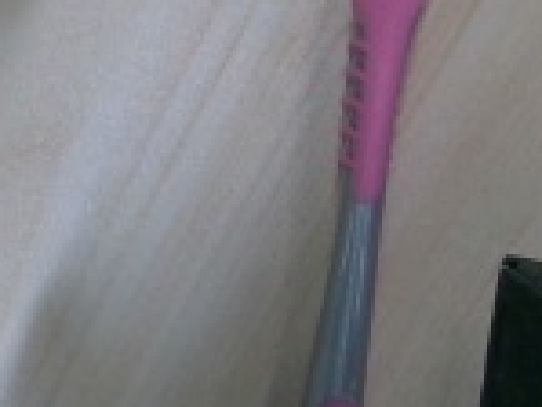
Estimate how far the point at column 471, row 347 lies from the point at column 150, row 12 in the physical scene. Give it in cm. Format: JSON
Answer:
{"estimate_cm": 8.0}
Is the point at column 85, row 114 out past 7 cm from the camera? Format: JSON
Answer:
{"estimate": true}
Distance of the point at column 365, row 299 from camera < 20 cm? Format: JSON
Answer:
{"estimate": true}
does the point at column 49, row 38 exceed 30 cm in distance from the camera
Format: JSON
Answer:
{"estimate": false}
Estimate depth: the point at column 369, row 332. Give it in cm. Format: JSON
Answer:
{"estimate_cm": 12.9}
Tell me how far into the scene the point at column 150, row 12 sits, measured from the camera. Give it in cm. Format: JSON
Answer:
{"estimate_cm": 14.0}
